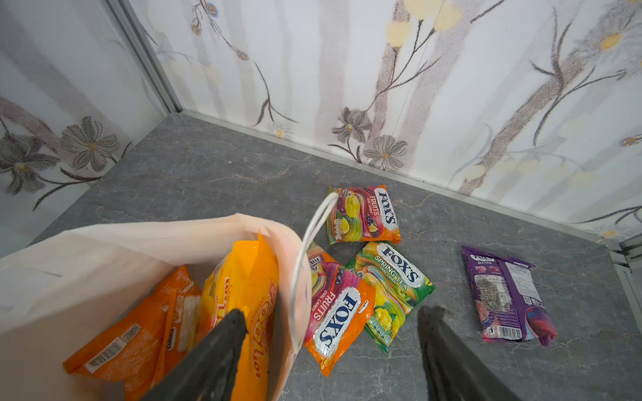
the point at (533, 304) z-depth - 387 mm
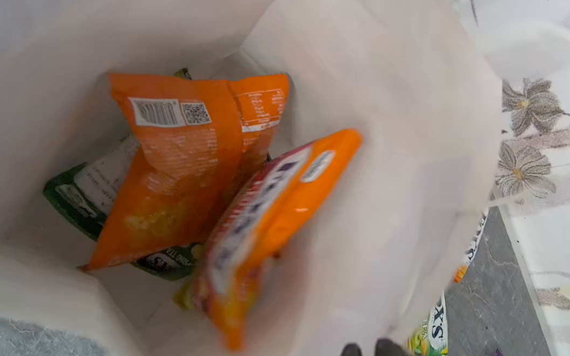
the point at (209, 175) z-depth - 254 mm
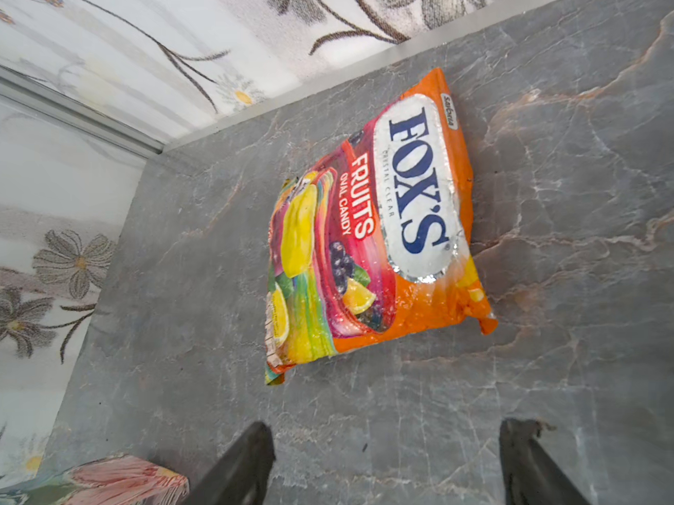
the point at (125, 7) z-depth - 329 mm
